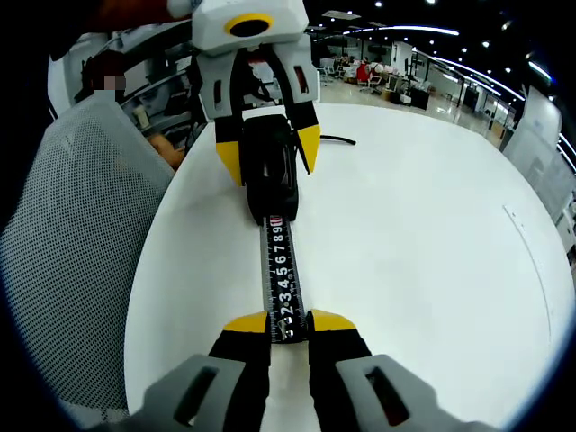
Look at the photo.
which one closer to camera, pixel column 166, row 311 or pixel column 218, row 219? Reply in plain English. Between pixel column 166, row 311 and pixel column 218, row 219, the one that comes first in depth is pixel column 166, row 311.
From this vantage point, how far off is the numbered black blade @ column 281, row 269? Reply in plain English. The z-distance from the camera to the numbered black blade @ column 281, row 269 is 13.7 centimeters.
How much further from the camera does pixel column 373, row 284 appear to be than pixel column 400, row 332? Reply in plain English. The distance from the camera to pixel column 373, row 284 minus the distance to pixel column 400, row 332 comes out to 2.9 centimeters.
Please tell me the depth of pixel column 301, row 209 as seen from the camera. Reply in plain English. From the lens, pixel column 301, row 209 is about 19.5 centimeters away.
Compute the norm of the vector from pixel column 400, row 332 to the numbered black blade @ column 281, row 269. Reply in plain English. Measured point to point, pixel column 400, row 332 and the numbered black blade @ column 281, row 269 are 10.7 centimeters apart.
How far off is pixel column 284, row 241 from whoever took this picture? Reply in plain English. Relative to the camera, pixel column 284, row 241 sits at a depth of 15.3 centimeters.
Is the separation between pixel column 178, row 266 and the camera under 20 centimeters? Yes
